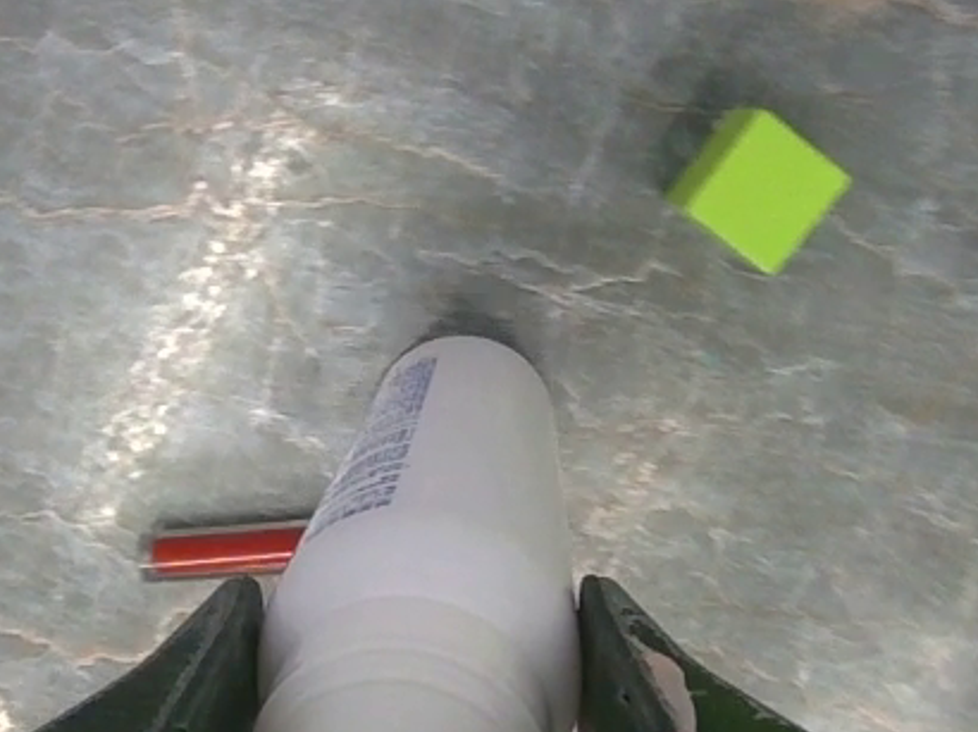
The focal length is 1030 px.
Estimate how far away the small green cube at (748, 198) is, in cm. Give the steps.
Real size ≈ 2.5 cm
Edge pixels: (719, 236), (798, 137)
Size in the image = √((798 − 719)² + (236 − 137)²) = 127 px
Depth = focal length × real size / size in the image = 1030 × 2.5 / 127 = 20.3 cm
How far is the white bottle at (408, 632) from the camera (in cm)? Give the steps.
Real size ≈ 3.8 cm
Edge pixels: (266, 621), (575, 647)
Size in the image = √((575 − 266)² + (647 − 621)²) = 310 px
Depth = focal length × real size / size in the image = 1030 × 3.8 / 310 = 12.6 cm
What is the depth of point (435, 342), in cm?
23.8
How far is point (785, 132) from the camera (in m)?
0.21
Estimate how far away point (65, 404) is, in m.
0.25
